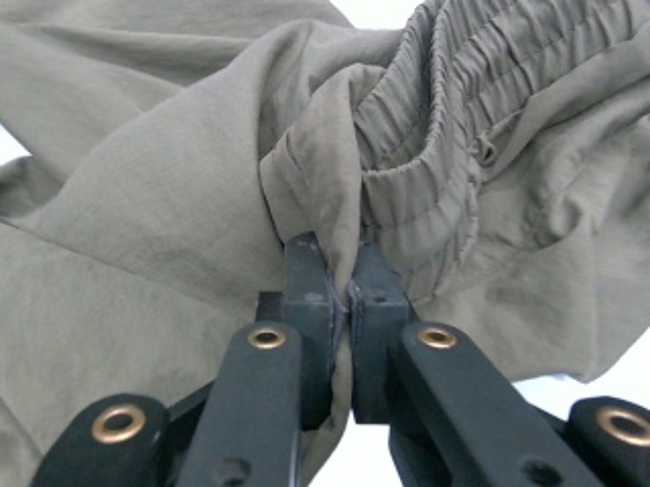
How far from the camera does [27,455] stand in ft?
0.322

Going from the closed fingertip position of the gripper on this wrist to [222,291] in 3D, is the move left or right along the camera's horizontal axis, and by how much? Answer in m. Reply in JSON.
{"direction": "left", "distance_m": 0.026}

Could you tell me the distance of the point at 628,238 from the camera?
15.6 centimetres

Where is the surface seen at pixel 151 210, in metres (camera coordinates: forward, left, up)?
(0.104, 0.042, 0.008)

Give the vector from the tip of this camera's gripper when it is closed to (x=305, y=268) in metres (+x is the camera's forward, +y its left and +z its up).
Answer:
(-0.026, 0.003, 0.003)

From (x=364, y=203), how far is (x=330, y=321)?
31 millimetres

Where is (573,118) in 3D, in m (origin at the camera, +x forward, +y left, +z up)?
(0.154, -0.083, 0.042)

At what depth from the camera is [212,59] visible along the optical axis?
19.4cm

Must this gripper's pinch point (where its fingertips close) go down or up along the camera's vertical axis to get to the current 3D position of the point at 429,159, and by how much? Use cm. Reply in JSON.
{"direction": "up", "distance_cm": 2.6}

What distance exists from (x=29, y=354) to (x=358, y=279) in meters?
0.082

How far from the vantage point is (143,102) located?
17.8cm

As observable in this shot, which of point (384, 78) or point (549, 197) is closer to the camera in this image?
point (384, 78)

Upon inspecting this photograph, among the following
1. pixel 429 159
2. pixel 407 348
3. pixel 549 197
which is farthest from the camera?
pixel 549 197

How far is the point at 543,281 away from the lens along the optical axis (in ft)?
0.438

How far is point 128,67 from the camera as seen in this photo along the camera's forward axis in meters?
0.192

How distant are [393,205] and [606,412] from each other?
0.175 feet

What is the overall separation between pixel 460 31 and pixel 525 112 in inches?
1.39

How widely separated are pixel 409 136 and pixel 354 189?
30 mm

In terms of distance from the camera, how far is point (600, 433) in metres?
0.058

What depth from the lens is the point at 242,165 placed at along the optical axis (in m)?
0.106

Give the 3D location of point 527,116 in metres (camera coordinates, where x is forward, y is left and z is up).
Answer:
(0.148, -0.065, 0.041)

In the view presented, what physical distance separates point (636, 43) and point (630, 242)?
62mm

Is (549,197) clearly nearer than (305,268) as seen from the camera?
No

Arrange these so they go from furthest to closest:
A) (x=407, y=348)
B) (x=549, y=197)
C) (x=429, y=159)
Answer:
(x=549, y=197) → (x=429, y=159) → (x=407, y=348)

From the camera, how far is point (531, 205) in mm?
145

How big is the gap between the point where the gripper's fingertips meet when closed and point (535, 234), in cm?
7.2
